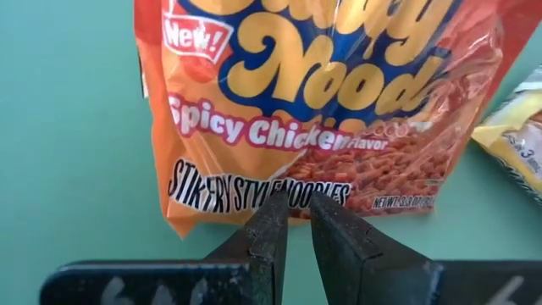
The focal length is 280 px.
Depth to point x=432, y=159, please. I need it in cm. 11.4
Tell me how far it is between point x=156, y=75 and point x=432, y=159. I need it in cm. 10.9
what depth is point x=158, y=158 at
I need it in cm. 8.9
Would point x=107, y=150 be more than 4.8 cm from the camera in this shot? yes
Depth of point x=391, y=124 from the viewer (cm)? 10.0
